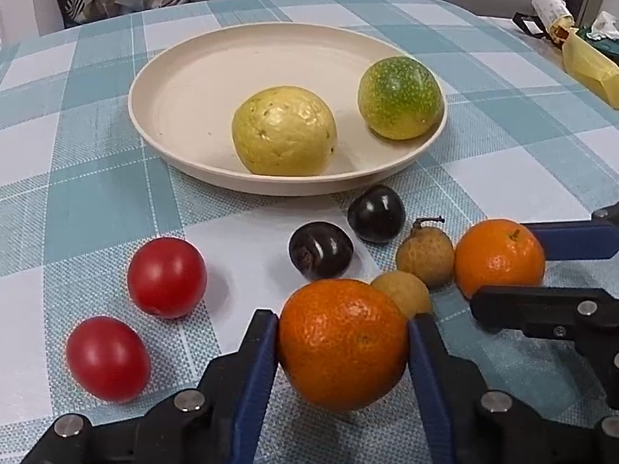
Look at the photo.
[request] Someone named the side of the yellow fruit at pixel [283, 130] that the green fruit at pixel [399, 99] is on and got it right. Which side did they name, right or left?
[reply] right
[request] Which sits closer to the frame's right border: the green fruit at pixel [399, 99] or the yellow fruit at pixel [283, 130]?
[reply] the green fruit
